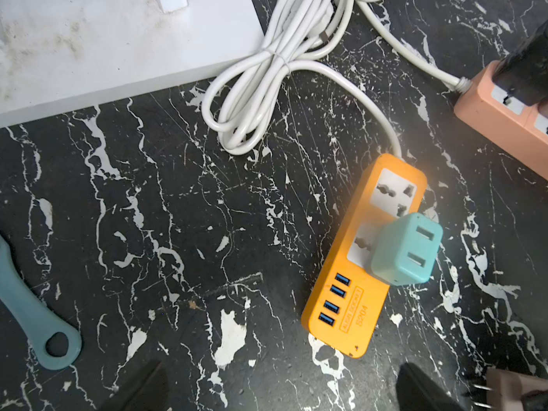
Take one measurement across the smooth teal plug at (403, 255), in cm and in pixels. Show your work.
Real size ~ 4.8 cm
Edge pixels: (394, 285), (417, 212)
Size in the image = sqrt((417 - 394)**2 + (285 - 212)**2) = 77 px
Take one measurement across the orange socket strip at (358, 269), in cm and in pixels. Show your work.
Real size ~ 15.5 cm
Edge pixels: (329, 344), (402, 160)
Size in the image = sqrt((402 - 329)**2 + (344 - 160)**2) = 198 px
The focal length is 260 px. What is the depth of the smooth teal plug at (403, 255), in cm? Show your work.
Depth = focal length * real size / size in the image = 260 * 4.8 / 77 = 16.2 cm
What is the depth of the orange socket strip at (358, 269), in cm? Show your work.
Depth = focal length * real size / size in the image = 260 * 15.5 / 198 = 20.4 cm
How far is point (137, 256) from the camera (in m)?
0.22
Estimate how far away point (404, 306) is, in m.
0.23
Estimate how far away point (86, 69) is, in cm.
22.6
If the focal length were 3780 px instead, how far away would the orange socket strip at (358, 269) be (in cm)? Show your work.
Depth = focal length * real size / size in the image = 3780 * 15.5 / 198 = 295.9 cm
